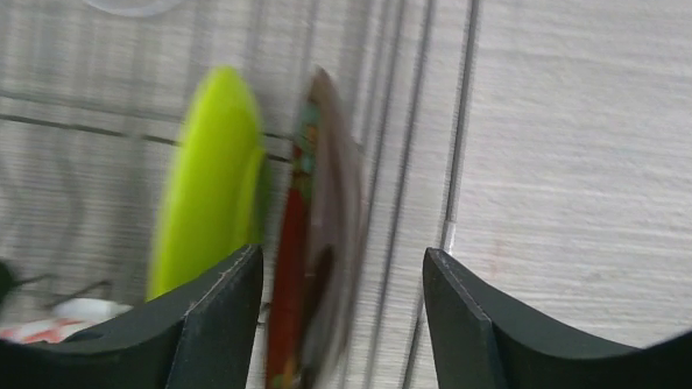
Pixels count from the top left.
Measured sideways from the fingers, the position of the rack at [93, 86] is 149mm left.
